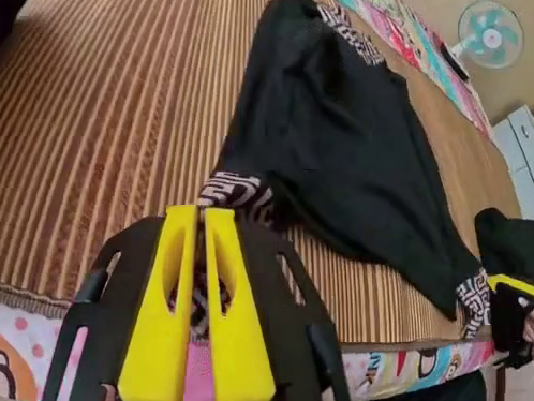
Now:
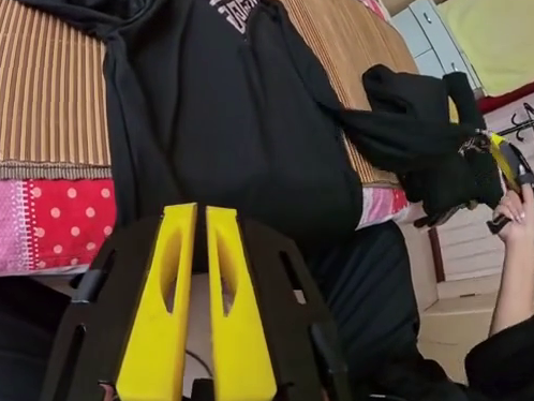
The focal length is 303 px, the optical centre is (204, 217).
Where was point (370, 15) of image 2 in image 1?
[480, 139]
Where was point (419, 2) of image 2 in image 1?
[518, 113]
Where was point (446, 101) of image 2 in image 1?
out of view
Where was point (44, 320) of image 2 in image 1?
out of view
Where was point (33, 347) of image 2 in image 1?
out of view
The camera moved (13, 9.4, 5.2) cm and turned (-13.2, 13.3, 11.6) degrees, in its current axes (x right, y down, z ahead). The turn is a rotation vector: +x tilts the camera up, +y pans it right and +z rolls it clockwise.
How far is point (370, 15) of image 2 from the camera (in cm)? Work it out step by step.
Match in image 1: (480, 139)
Lens distortion: too large to triangulate
Depth by eye ≈ 102.9 cm
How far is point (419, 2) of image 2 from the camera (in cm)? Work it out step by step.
Match in image 1: (518, 113)
Lens distortion: too large to triangulate
Depth by eye ≈ 173.1 cm
